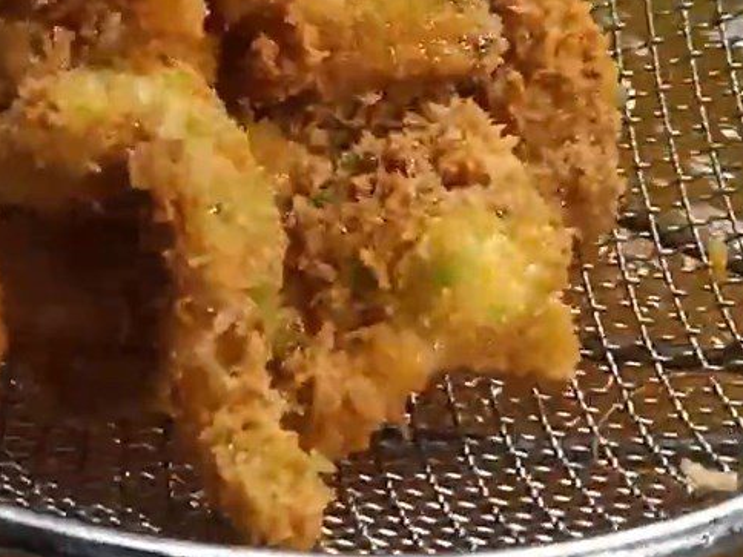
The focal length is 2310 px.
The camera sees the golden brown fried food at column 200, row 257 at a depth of 398 millimeters.
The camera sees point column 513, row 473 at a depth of 466 millimeters.
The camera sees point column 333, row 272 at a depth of 424 millimeters.
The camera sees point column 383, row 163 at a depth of 438 millimeters.
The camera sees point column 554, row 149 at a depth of 466 millimeters.
